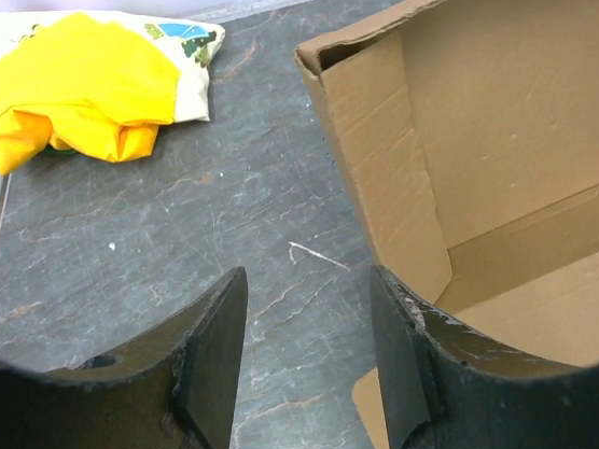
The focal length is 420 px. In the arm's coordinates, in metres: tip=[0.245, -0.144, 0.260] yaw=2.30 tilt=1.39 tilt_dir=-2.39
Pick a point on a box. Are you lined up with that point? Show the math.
Box: at (481, 109)
Going straight down, the gripper lands at: (341, 382)
Error right in the picture: about 0.100 m
Error up in the picture: about 0.125 m
Picture right, in the arm's axes = (cos(yaw), sin(yaw)) = (cos(2.30), sin(2.30)) = (-0.666, 0.746)
Picture up, in the arm's axes = (-sin(yaw), cos(yaw)) = (-0.746, -0.666)
Move = error right * picture right + error up * picture up = 0.100 * (-0.666, 0.746) + 0.125 * (-0.746, -0.666) = (-0.160, -0.009) m
New position = tip + move = (0.245, -0.144) + (-0.160, -0.009) = (0.085, -0.153) m
Distance to move = sqrt((-0.160)^2 + (-0.009)^2) = 0.160 m
Lined up (within 0.02 m)? 0.160 >= 0.02, so no
